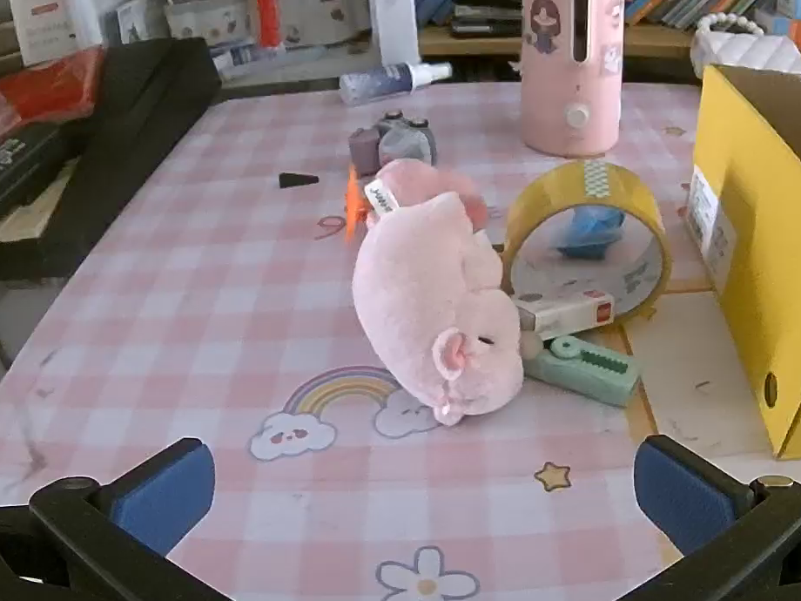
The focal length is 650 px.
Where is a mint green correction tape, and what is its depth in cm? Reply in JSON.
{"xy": [586, 369], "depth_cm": 30.7}
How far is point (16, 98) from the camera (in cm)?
60.7
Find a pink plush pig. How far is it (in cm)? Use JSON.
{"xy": [433, 294], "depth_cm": 29.3}
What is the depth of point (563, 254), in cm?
41.3
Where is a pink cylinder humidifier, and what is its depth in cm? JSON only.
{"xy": [569, 51], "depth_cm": 46.9}
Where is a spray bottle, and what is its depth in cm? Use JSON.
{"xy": [393, 82], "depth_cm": 64.5}
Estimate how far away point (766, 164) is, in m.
0.288
